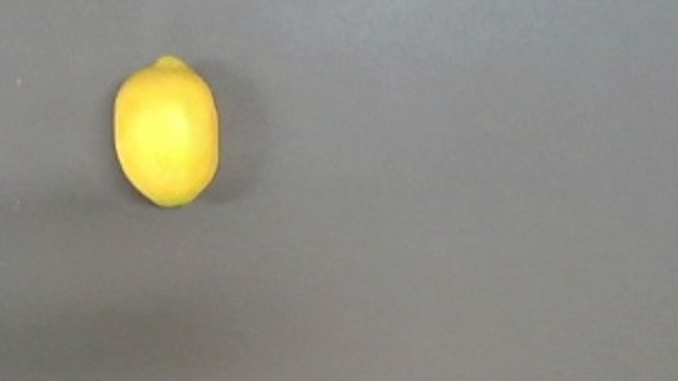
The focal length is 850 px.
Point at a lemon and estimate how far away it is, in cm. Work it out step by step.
Location: (166, 114)
Edge pixels: (162, 57), (170, 205)
Apparent size = √((170 - 162)² + (205 - 57)²) = 148 px
Real size ≈ 9.0 cm
Distance from the camera = focal length · real size / apparent size = 850 · 9.0 / 148 = 51.7 cm
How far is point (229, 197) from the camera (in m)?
0.56
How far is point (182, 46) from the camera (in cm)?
54.5
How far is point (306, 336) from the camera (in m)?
0.58
